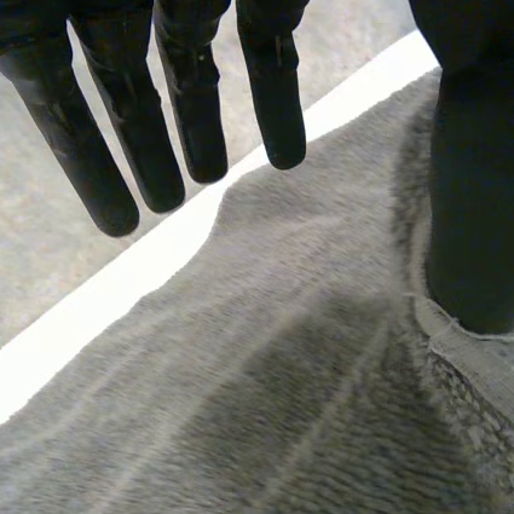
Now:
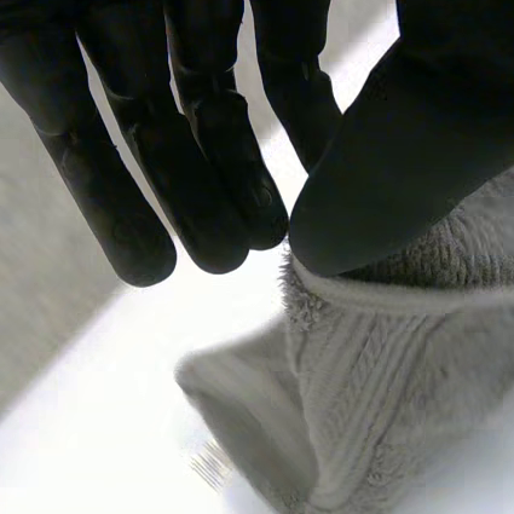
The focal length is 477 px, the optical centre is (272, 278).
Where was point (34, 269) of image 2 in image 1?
out of view
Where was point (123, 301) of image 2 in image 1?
[2, 356]
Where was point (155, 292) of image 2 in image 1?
[28, 347]
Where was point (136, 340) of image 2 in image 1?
out of view
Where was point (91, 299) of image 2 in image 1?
out of view
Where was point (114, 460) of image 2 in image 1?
out of view
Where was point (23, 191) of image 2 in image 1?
out of view
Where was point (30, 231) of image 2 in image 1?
out of view
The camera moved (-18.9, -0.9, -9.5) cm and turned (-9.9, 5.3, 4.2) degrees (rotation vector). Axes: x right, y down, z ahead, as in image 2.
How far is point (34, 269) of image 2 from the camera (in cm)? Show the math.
Match in image 1: out of view, so can't triangulate
Depth by eye: about 64.2 cm
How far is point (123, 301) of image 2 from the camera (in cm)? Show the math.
Match in image 1: (2, 356)
Lens distortion: small
Without the rotation = (2, 356) rotated by (9.9, -5.3, -4.2) degrees = (-50, 297)
Parallax in x = -50 - 123 = -173 px
Pixels from centre = -50 - 272 = -322 px
Depth = (focal length * move right - pixels from centre * move ahead) / parallax = (477 * (-18.9) - (-322) * (-9.5)) / (-173) = (-9015.3 - 3059) / (-173) = -12074.3 / (-173) = 69.8 cm
